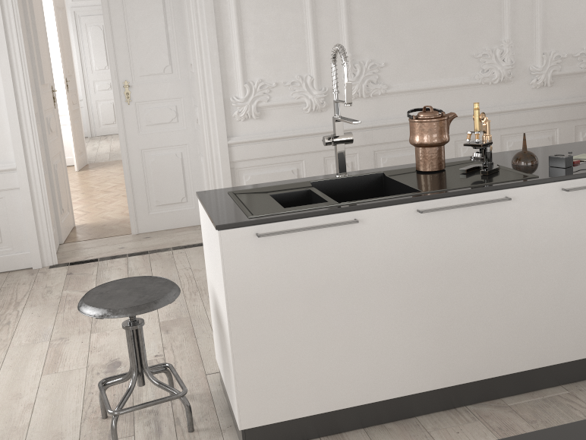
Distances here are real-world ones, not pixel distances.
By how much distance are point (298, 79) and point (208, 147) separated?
889mm

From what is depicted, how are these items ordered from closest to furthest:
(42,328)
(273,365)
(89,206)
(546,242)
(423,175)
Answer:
(273,365) < (546,242) < (423,175) < (42,328) < (89,206)

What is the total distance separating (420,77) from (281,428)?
3.69 meters

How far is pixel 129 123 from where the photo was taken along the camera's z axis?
18.2 feet

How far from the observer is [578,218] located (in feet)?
8.83

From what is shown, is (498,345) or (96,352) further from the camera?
(96,352)

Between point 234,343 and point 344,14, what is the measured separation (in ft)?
11.4

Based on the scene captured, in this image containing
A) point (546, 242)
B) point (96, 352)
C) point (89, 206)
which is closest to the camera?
point (546, 242)

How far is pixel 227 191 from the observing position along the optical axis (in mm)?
2879

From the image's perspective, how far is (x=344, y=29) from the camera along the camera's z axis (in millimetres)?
5229

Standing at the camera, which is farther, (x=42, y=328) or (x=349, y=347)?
(x=42, y=328)

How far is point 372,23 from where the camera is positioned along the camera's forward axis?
5296 millimetres

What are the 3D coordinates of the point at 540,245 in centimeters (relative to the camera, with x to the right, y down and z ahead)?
(98, 10, 268)

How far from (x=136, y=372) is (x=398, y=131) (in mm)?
3463

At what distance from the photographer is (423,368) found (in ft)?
8.75

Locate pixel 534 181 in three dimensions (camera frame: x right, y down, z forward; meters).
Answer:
(0.93, -0.15, 2.60)

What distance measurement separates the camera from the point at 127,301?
2564 millimetres

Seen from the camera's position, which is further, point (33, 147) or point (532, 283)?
point (33, 147)

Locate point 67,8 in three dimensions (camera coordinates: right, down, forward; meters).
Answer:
(-4.47, -4.19, 13.00)

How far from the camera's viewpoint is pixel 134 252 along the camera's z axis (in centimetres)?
525

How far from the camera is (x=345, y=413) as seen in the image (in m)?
2.63

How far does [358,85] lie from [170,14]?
1.66 m

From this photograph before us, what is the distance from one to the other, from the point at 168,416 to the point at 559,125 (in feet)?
14.8
